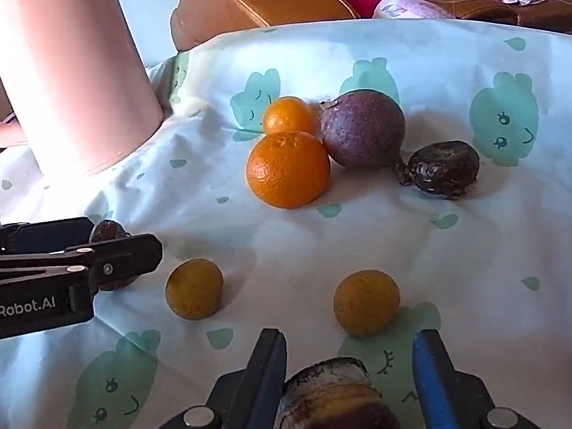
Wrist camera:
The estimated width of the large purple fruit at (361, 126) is 4.6 centimetres.
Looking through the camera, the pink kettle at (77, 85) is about 26.0 centimetres away.
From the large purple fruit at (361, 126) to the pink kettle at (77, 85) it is 24.4 centimetres.
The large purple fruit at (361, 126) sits 20.6 centimetres from the camera.
